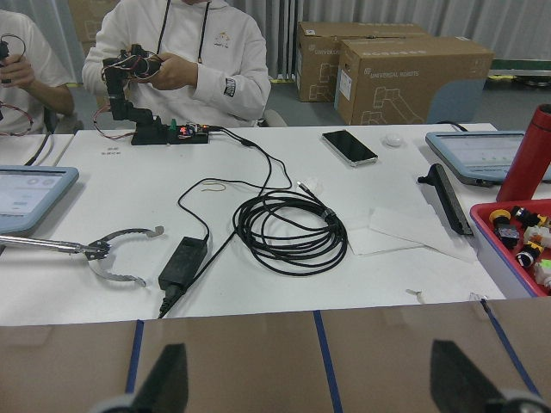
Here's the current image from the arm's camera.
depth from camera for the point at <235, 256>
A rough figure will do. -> Approximately 74 centimetres.
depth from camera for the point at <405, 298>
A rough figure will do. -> Approximately 67 centimetres.
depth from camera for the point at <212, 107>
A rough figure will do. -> Approximately 130 centimetres.
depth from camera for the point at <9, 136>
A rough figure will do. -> Approximately 105 centimetres.
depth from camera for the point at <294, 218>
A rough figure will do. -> Approximately 82 centimetres.
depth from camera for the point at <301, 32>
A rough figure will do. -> Approximately 290 centimetres.
